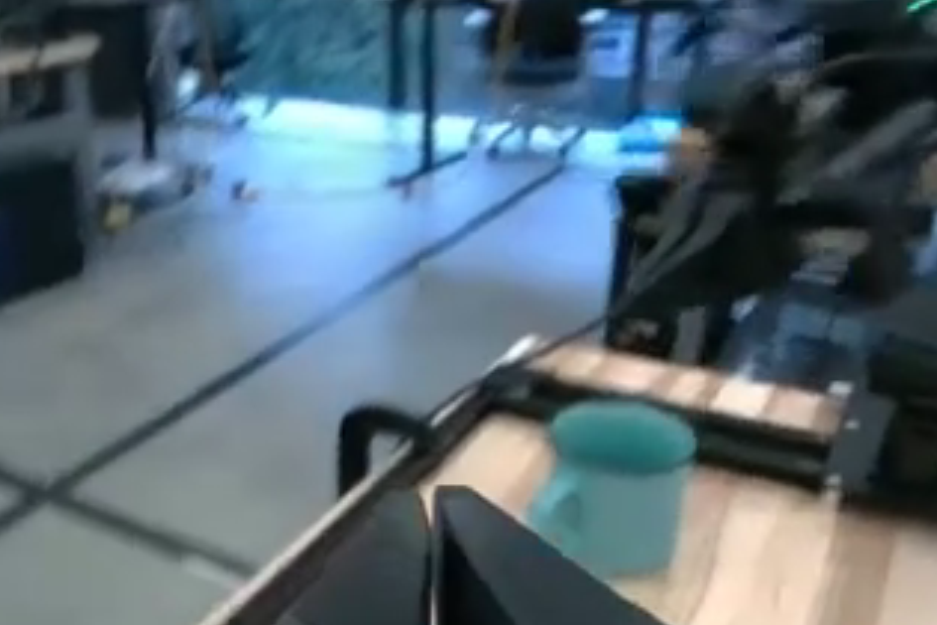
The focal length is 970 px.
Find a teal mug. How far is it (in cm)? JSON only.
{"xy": [614, 486], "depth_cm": 66.6}
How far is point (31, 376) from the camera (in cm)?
303.1
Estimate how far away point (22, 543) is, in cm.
222.7
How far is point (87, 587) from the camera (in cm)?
207.0
